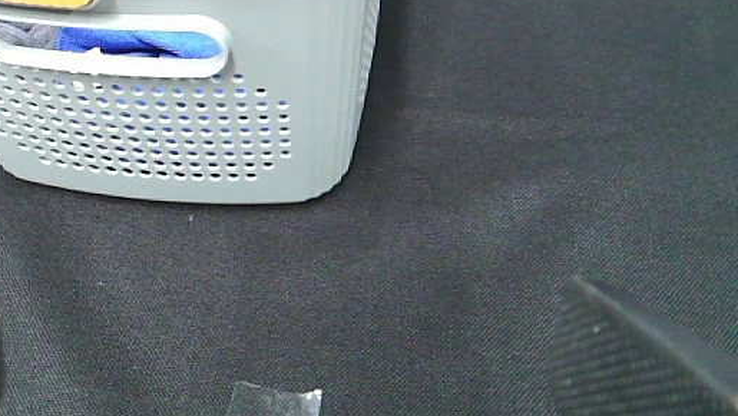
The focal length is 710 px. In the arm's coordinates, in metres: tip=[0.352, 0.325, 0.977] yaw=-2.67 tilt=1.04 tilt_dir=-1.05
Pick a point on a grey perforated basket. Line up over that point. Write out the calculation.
Grey perforated basket: at (181, 119)
Spot straight below the gripper: below the picture
Gap right in the picture ≈ -0.057 m
Gap up in the picture ≈ 0.186 m
Picture right, in the arm's axes = (cos(yaw), sin(yaw)) = (cos(-2.67), sin(-2.67)) = (-0.891, -0.454)
Picture up, in the arm's axes = (-sin(yaw), cos(yaw)) = (0.454, -0.891)
Move = gap right × picture right + gap up × picture up = -0.057 × (-0.891, -0.454) + 0.186 × (0.454, -0.891) = (0.135, -0.140) m
New position = tip + move = (0.352, 0.325) + (0.135, -0.140) = (0.487, 0.185) m
Distance to move = √(0.135² + (-0.140)²) = 0.194 m
Lined up already (within 0.02 m)? 0.194 ≥ 0.02, so no
